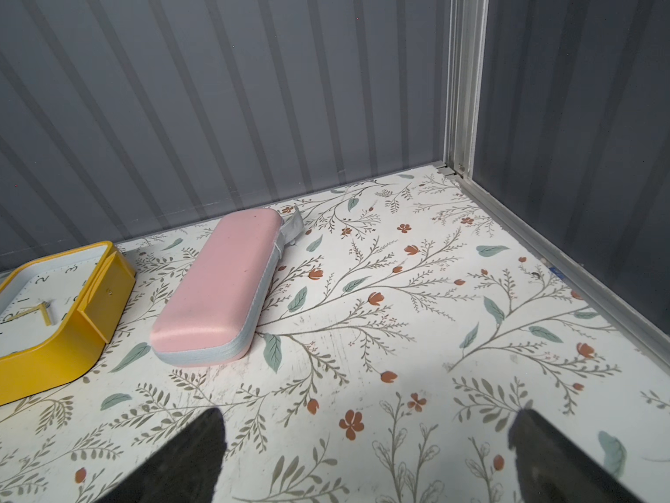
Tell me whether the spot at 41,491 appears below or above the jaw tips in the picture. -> Below.
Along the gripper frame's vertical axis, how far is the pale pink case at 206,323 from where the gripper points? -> 5.4 centimeters down.
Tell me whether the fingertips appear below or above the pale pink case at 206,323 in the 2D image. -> Below.
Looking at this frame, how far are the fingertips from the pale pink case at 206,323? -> Approx. 18.1 centimeters.
